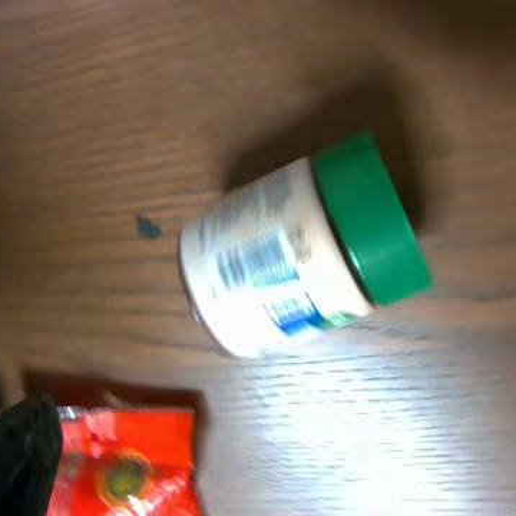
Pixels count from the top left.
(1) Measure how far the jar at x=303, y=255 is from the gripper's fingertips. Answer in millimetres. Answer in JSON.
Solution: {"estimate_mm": 71}
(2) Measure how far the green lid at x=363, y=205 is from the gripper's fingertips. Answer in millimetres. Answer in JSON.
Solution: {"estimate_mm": 83}
